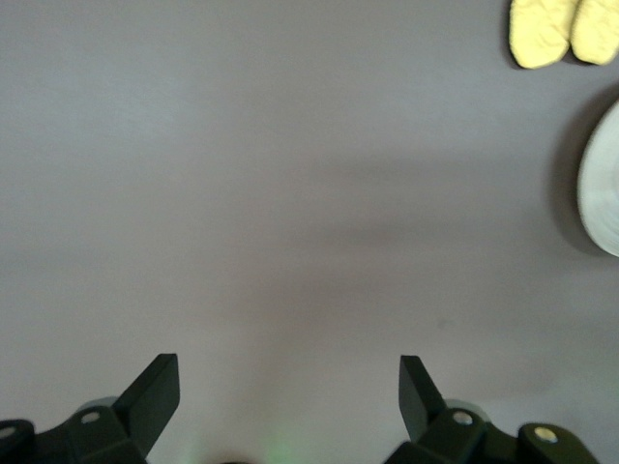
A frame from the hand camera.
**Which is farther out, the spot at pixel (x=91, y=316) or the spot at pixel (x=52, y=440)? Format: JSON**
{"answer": "spot at pixel (x=91, y=316)"}

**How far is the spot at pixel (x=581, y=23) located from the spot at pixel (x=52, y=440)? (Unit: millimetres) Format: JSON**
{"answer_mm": 716}

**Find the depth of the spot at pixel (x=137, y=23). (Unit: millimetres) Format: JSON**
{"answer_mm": 467}

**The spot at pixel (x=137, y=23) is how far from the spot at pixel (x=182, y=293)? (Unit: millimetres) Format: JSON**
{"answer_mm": 369}

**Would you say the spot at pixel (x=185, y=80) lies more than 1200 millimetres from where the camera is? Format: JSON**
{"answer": false}

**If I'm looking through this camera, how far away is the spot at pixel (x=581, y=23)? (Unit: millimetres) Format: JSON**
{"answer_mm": 527}

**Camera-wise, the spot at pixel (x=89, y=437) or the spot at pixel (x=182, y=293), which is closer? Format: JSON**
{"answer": "spot at pixel (x=89, y=437)"}

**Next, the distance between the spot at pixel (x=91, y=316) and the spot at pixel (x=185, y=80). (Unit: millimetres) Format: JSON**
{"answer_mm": 370}

